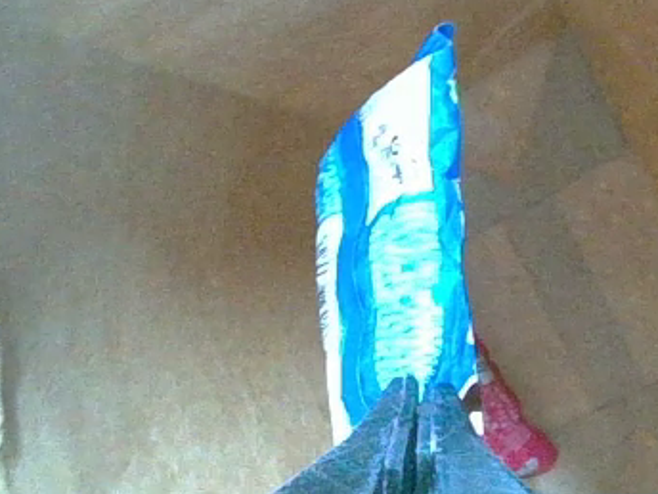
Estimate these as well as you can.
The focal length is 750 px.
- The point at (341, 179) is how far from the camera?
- I'd say 17.2 centimetres.
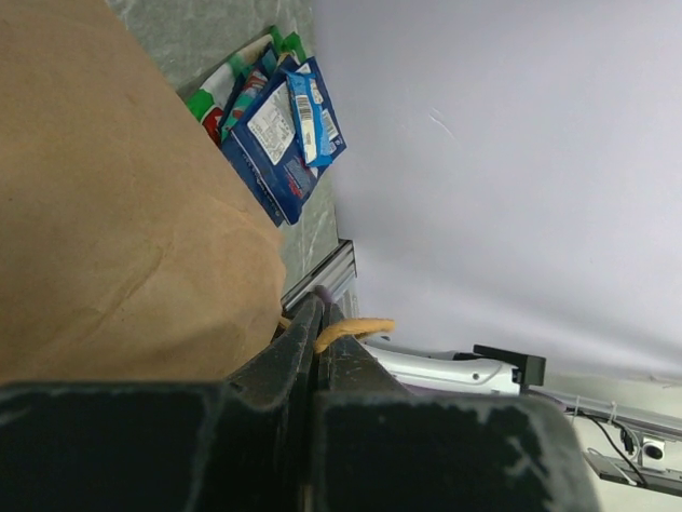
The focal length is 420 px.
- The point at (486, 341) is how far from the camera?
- I'd say 93.0 centimetres.
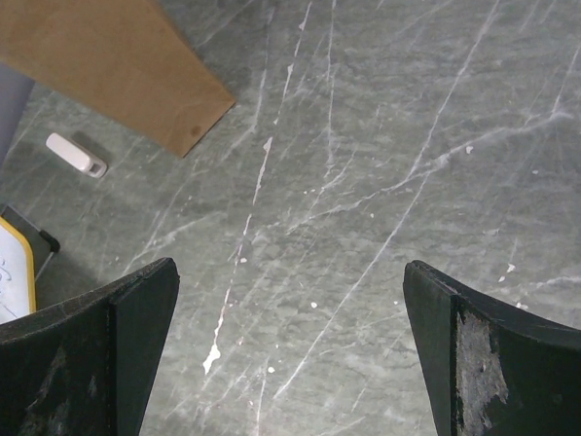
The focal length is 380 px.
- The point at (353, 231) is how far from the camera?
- I'd say 47.4 centimetres.
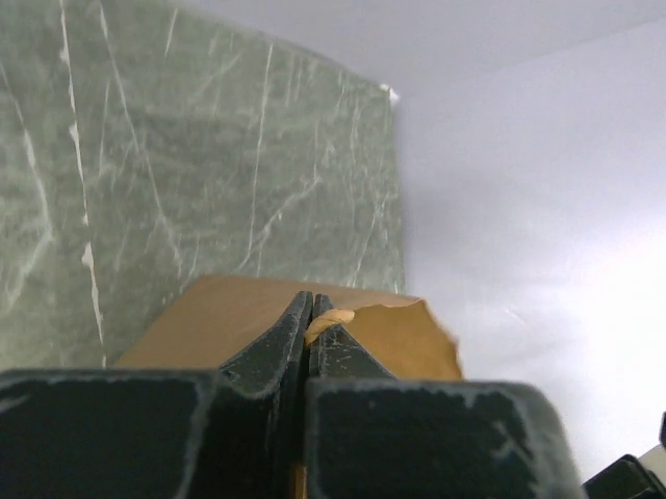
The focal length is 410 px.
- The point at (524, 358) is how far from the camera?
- I'd say 77.1 centimetres.
